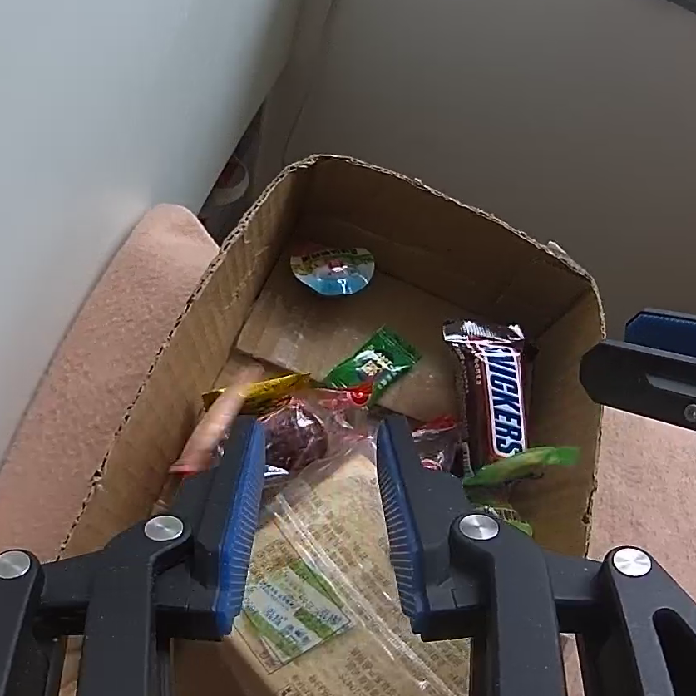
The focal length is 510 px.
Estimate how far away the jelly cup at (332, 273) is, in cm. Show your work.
Real size ≈ 4.0 cm
Edge pixels: (292, 273), (373, 273)
Size in the image = 373 - 292 = 81 px
Depth = focal length * real size / size in the image = 510 * 4.0 / 81 = 25.2 cm
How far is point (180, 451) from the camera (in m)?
0.21
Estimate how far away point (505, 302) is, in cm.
26.9
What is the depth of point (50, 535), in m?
0.18
